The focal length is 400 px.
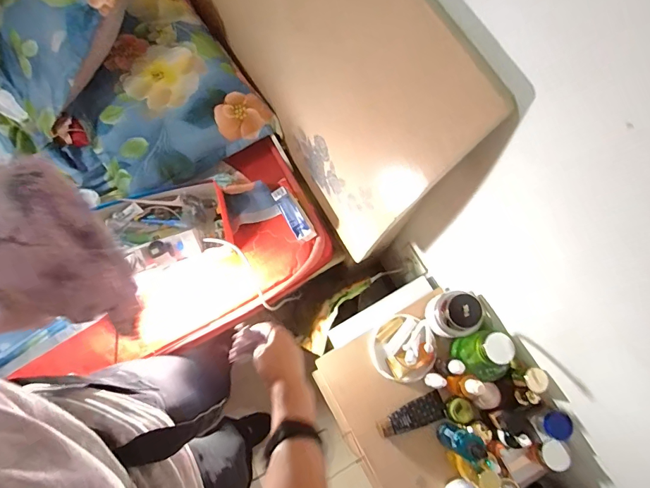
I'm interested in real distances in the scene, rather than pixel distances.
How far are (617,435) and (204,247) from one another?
2.786 feet

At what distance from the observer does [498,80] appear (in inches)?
19.05

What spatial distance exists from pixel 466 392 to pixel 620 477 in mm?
289

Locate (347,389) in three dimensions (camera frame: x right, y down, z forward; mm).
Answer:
(59, 373, 1013)

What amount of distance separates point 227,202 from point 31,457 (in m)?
0.77

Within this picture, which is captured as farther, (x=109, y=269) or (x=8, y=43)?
(x=8, y=43)

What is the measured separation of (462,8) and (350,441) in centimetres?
91.7

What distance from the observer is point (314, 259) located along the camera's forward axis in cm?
93.7

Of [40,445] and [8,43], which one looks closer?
[40,445]

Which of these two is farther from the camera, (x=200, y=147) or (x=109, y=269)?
(x=200, y=147)

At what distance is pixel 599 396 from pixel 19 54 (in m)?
1.30

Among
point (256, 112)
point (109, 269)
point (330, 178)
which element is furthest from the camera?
point (256, 112)

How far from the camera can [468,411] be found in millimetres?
852

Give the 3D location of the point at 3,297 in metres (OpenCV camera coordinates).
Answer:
(-0.155, 0.026, 0.191)

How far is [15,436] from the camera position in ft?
0.71

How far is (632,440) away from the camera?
0.67 meters

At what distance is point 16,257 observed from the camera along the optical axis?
0.19 m

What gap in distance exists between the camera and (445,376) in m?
0.84

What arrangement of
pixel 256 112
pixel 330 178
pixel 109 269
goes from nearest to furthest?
1. pixel 109 269
2. pixel 330 178
3. pixel 256 112

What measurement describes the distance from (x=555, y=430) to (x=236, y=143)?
0.89 meters

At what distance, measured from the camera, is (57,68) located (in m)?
0.85

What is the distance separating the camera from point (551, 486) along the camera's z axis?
86.2 cm

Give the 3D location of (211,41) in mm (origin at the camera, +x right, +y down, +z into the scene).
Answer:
(-281, -503, 980)
